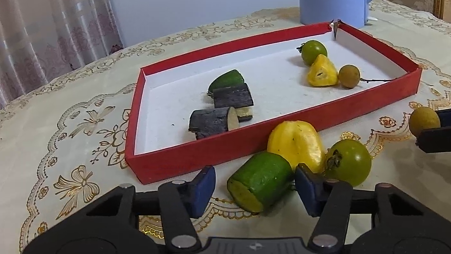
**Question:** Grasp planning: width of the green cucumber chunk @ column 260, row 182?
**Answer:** Around 4.6 cm, I'd say.

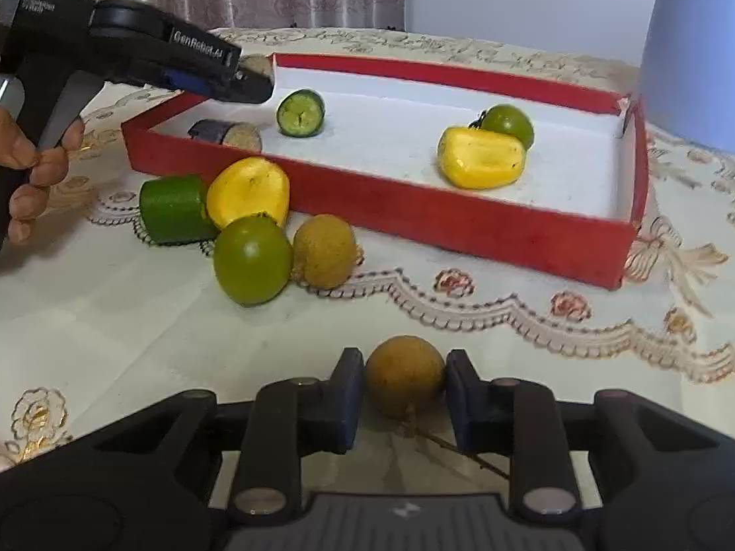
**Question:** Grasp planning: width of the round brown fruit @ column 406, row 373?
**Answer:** Around 2.4 cm, I'd say.

